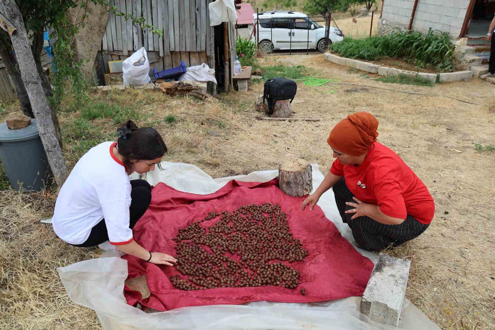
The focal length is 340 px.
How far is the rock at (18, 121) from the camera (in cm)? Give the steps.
Opposite edges: (5, 120), (31, 120)
Actual span ≈ 24.8 cm
Span in the image = 31 − 5 = 26 px
Distance = focal length × actual span ÷ span in the image = 340 × 24.8 ÷ 26 = 324.3 cm
